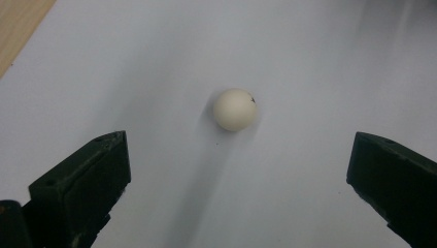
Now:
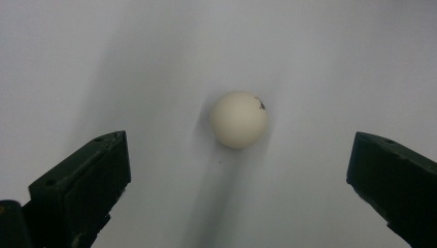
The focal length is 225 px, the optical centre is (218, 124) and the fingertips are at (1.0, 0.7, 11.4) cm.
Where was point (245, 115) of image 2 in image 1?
[239, 106]
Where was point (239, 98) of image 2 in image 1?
[235, 94]
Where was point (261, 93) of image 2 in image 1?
[253, 90]
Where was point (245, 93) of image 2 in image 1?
[241, 90]
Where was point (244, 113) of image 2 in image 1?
[238, 105]
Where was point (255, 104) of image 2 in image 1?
[247, 98]
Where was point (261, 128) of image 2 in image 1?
[250, 116]
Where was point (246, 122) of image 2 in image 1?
[240, 109]
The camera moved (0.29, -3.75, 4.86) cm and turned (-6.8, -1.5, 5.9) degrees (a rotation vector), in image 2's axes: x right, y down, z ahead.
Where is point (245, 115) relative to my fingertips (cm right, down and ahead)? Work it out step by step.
Same point in image 1: (239, 106)
Lens distortion: small
With the camera's turn undone = (239, 106) rotated by (6.8, 1.5, -5.9) degrees = (242, 76)
Shift in y = 76 - 115 = -39 px
Pixels from centre = 76 - 124 = -48 px
Depth = (focal length * move down - pixels from centre * move ahead) / shift = (225 * (-3.75) - (-48) * 4.86) / (-39) = (-843.75 - (-233.28)) / (-39) = -610.47 / (-39) = 15.7 cm
Right of the camera = (x - centre x) * depth / focal length = (245 - 218) * 15.7 / 225 = 1.9 cm
Down from the camera = (y - centre y) * depth / focal length = (115 - 124) * 15.7 / 225 = -0.6 cm
Offset = (right, down, depth) - fingertips = (1.9, -0.6, 15.7) - (1.0, 0.7, 11.4) = (0.9, -1.3, 4.3) cm
If I closed now, would that point be between the fingertips? no
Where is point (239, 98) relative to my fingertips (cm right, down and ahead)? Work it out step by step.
Same point in image 1: (235, 94)
Lens distortion: small
With the camera's turn undone = (235, 94) rotated by (6.8, 1.5, -5.9) degrees = (237, 64)
Shift in y = 64 - 98 = -34 px
Pixels from centre = 64 - 124 = -60 px
Depth = (focal length * move down - pixels from centre * move ahead) / shift = (225 * (-3.75) - (-60) * 4.86) / (-34) = (-843.75 - (-291.6)) / (-34) = -552.15 / (-34) = 16.2 cm
Right of the camera = (x - centre x) * depth / focal length = (239 - 218) * 16.2 / 225 = 1.5 cm
Down from the camera = (y - centre y) * depth / focal length = (98 - 124) * 16.2 / 225 = -1.9 cm
Offset = (right, down, depth) - fingertips = (1.5, -1.9, 16.2) - (1.0, 0.7, 11.4) = (0.5, -2.6, 4.8) cm
If I closed now, would that point be between the fingertips? no
